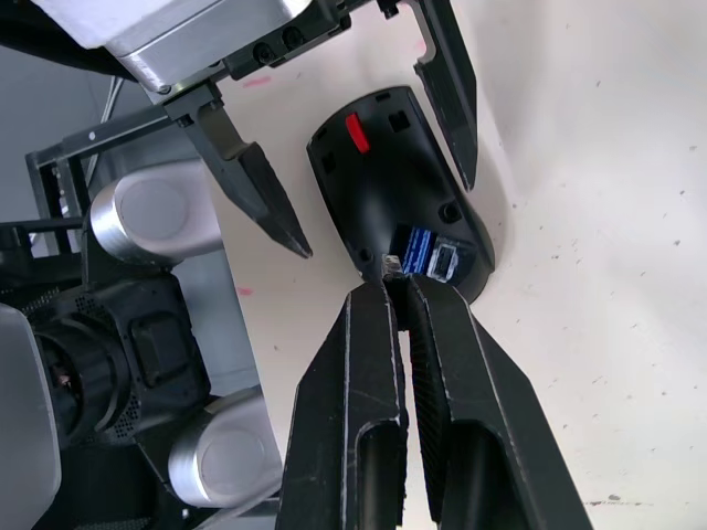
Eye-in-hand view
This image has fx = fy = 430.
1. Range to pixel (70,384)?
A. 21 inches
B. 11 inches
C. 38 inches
B
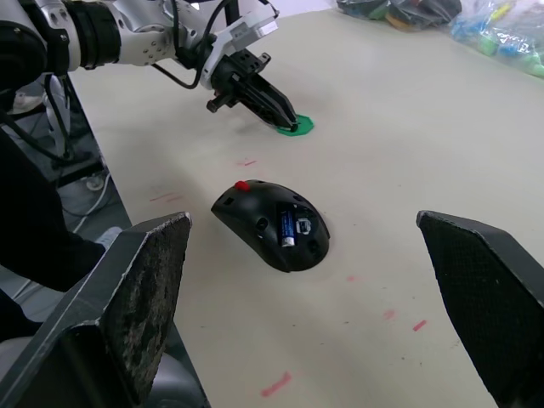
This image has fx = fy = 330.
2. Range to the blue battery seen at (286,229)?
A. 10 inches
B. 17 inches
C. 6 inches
A
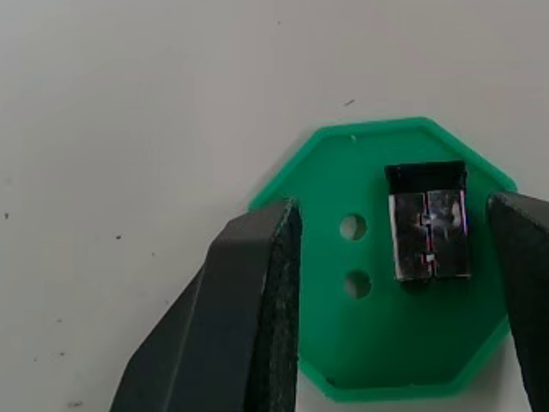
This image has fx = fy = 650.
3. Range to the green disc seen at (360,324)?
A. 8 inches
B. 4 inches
B
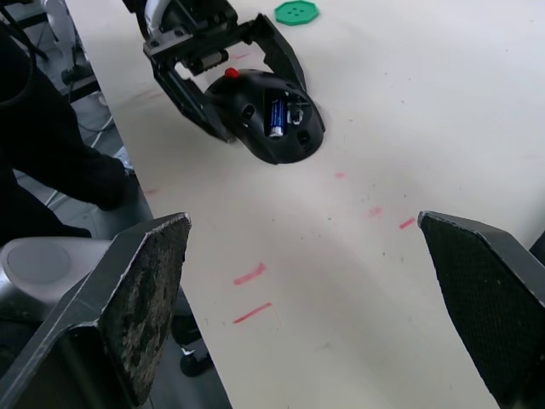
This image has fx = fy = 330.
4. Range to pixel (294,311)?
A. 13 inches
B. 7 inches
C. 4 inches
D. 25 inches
B
